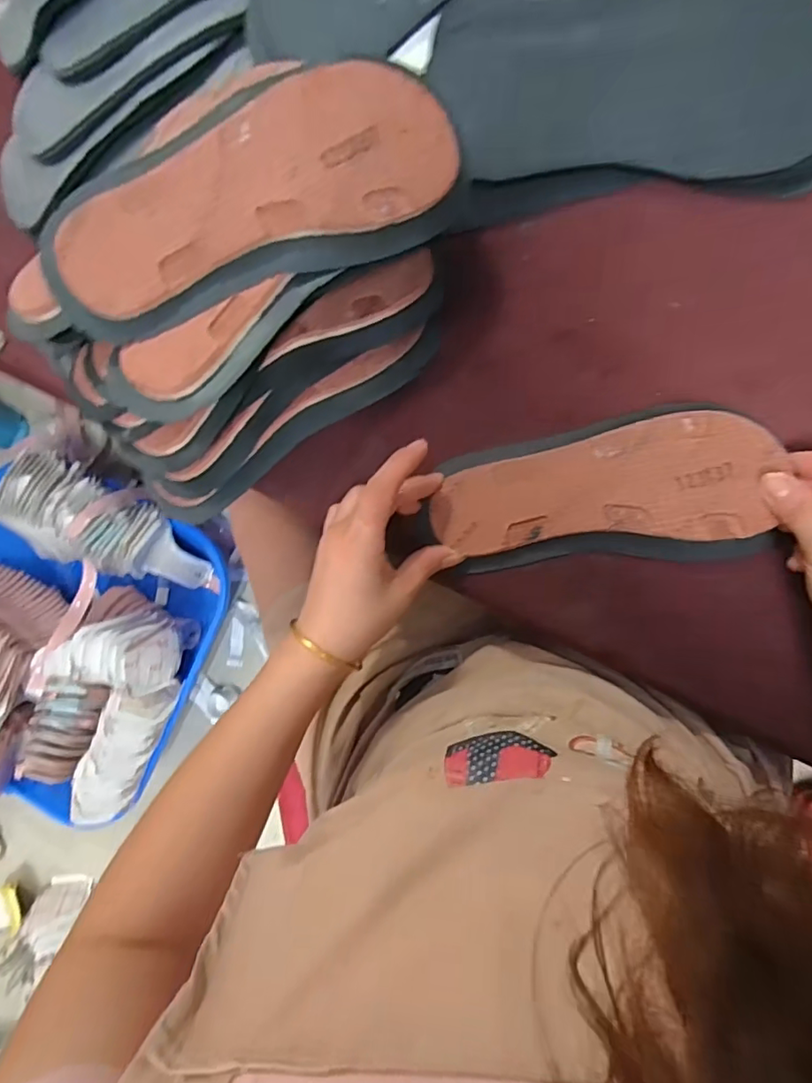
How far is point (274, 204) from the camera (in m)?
0.308
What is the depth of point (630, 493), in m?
0.364
